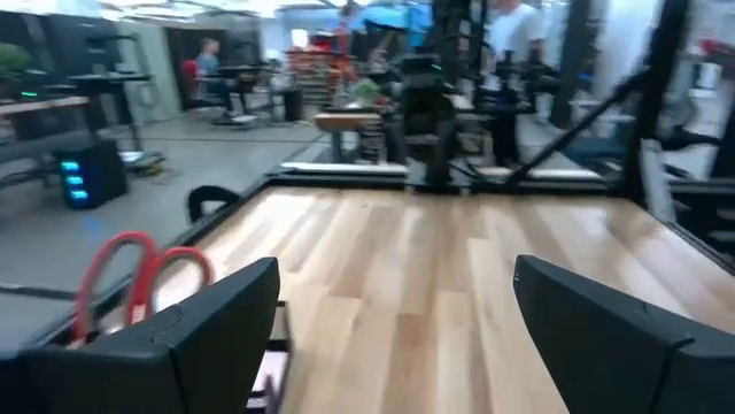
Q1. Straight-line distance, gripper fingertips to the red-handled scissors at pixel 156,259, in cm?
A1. 20.0 centimetres

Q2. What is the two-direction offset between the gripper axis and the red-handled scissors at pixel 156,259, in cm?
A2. 15.0 centimetres left / 5.7 centimetres down

